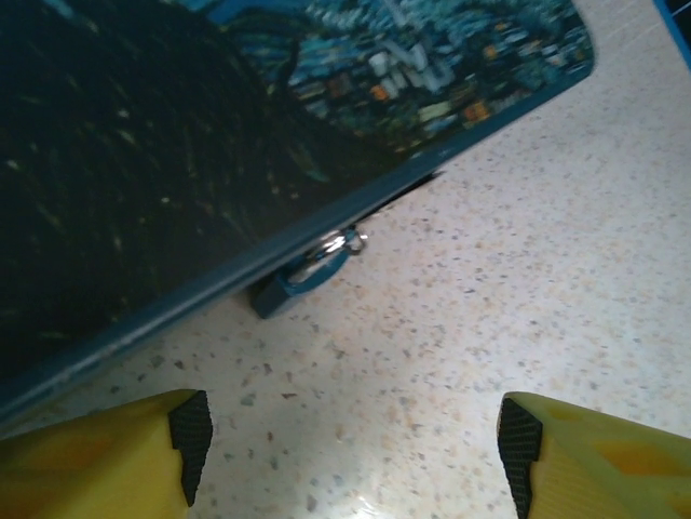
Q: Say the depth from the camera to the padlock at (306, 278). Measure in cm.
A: 10.9cm
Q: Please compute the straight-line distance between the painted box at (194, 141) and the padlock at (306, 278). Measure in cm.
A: 6.3cm
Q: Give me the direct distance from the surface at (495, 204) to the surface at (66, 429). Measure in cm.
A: 17.7cm
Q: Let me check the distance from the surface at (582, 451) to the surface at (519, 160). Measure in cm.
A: 17.6cm
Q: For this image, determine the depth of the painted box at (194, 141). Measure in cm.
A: 5.0cm
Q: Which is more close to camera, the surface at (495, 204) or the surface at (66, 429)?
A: the surface at (66, 429)
